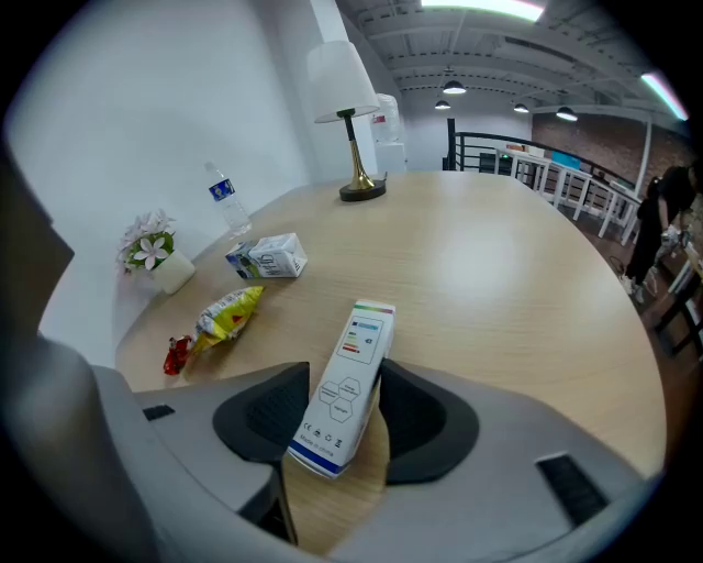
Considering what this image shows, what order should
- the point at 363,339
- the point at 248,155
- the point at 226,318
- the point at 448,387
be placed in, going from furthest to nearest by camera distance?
the point at 248,155, the point at 226,318, the point at 363,339, the point at 448,387

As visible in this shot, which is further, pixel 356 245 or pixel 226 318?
pixel 356 245

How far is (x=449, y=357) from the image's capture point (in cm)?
10.6

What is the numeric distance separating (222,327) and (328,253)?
0.17 meters

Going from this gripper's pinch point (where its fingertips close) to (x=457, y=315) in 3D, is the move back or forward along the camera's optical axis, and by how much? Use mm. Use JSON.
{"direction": "forward", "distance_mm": 23}

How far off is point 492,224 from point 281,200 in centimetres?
71.5

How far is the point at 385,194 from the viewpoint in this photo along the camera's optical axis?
39.3cm

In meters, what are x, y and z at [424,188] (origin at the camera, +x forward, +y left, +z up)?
(0.377, -0.196, 0.234)

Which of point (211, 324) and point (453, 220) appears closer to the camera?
point (211, 324)

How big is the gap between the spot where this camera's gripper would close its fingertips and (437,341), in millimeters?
79

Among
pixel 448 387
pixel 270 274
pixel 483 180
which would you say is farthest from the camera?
pixel 483 180

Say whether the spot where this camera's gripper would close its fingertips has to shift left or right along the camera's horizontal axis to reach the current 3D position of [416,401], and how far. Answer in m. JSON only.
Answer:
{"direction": "right", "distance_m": 0.036}

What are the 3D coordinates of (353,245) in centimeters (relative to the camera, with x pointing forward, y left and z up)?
(24.5, -0.6, 4.9)

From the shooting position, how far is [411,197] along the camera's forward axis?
34.6 centimetres

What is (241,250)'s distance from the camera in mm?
219

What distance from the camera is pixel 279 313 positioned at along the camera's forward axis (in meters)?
0.18

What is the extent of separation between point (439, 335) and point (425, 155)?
5.13 metres

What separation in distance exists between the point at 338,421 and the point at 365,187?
0.45 metres

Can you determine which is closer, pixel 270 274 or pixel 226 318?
pixel 226 318

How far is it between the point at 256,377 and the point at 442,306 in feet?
0.49

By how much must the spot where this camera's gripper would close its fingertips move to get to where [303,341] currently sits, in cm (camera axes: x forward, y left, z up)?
(3.9, 3.5, -0.6)

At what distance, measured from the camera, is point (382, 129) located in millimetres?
1184

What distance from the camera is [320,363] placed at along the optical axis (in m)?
0.13

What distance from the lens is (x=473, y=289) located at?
14.2 centimetres

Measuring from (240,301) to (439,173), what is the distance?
0.68 m

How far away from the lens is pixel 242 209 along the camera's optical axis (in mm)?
421

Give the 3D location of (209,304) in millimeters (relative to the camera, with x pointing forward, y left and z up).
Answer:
(223, 230, -42)
